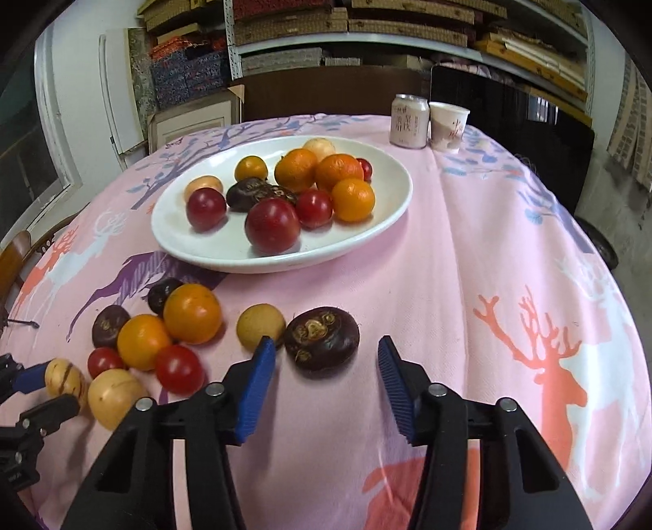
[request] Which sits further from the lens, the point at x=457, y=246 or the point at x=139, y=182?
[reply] I think the point at x=139, y=182.
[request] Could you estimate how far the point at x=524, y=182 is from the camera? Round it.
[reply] The point at x=524, y=182 sits about 0.26 m away.
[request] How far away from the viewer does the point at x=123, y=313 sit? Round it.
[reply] 0.14 m from the camera.
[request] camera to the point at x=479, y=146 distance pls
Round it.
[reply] Roughly 0.38 m from the viewpoint.
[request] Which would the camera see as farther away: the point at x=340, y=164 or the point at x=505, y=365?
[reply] Probably the point at x=340, y=164.
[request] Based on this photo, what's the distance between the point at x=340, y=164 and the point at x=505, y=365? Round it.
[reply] About 0.20 m apart.
